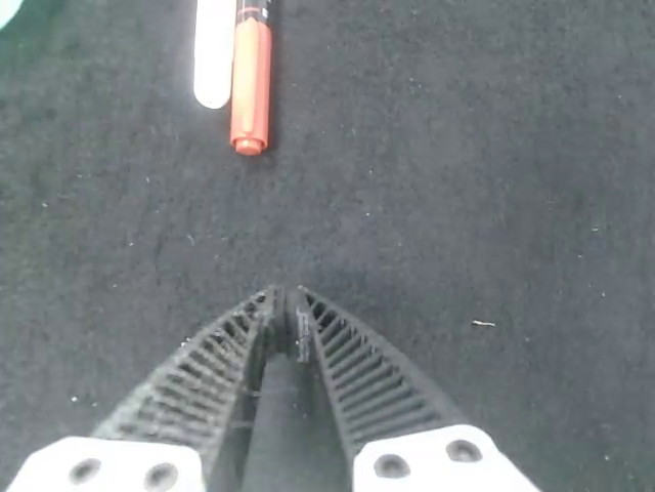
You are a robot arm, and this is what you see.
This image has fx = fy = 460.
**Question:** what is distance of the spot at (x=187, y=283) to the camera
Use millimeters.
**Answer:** roughly 142 millimetres

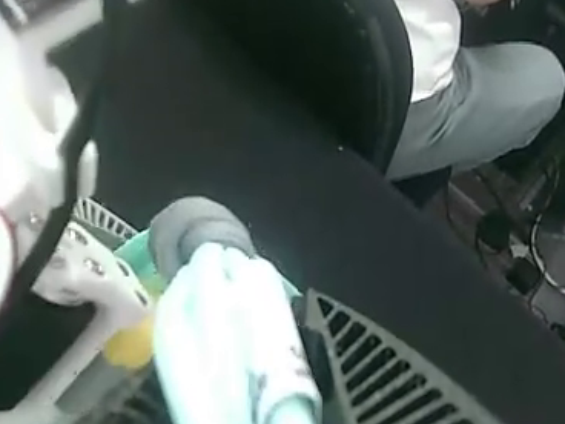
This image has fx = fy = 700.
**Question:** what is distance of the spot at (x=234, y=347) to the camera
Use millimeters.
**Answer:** roughly 110 millimetres

